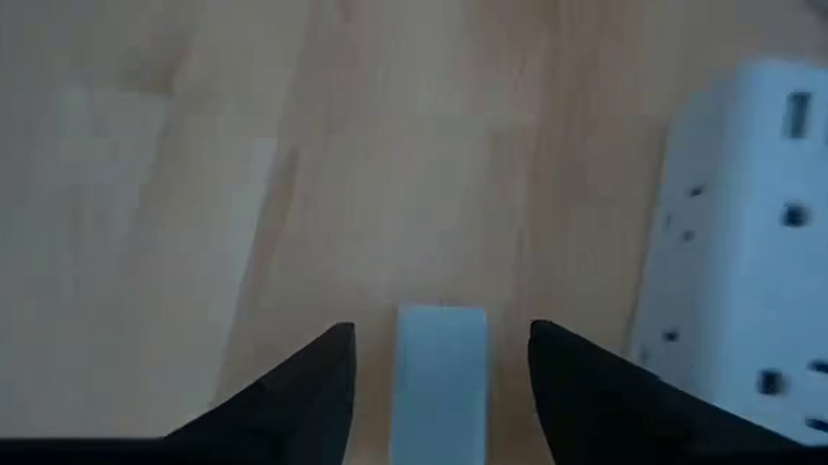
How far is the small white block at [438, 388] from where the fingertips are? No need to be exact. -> approximately 0.01 m
